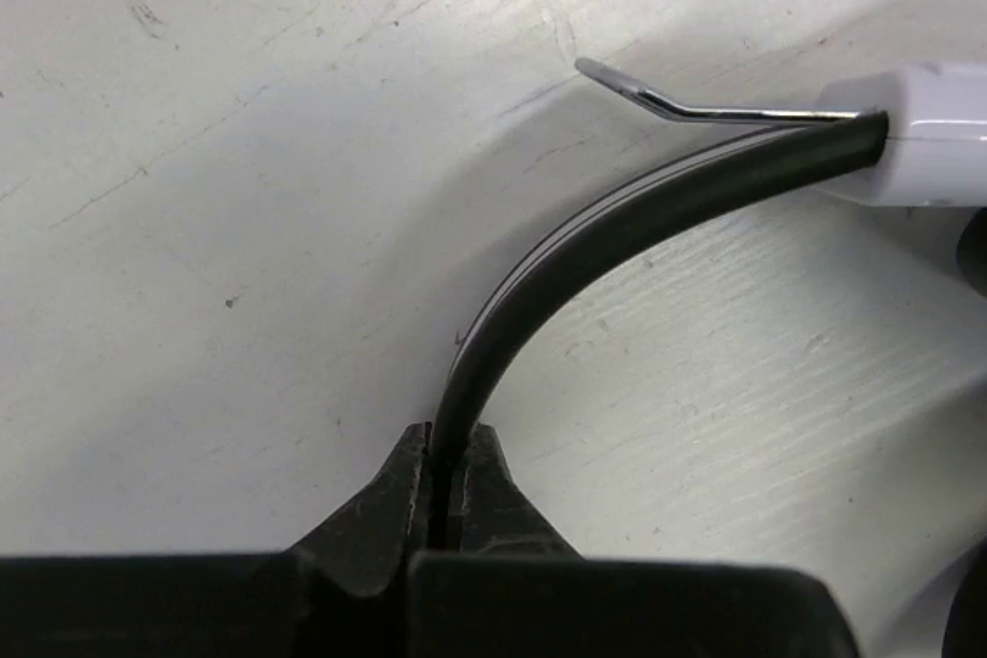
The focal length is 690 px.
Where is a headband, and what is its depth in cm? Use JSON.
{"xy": [632, 228], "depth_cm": 10.1}
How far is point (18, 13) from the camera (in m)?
0.12
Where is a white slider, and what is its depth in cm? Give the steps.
Location: (965, 132)
Edges: (936, 65), (936, 205)
Size in the image = 205 − 65 = 140 px
Real size ≈ 2.0 cm
Distance from the camera = focal length × real size / size in the image = 690 × 2.0 / 140 = 9.9 cm
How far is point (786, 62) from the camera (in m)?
0.13
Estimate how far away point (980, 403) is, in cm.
15.7
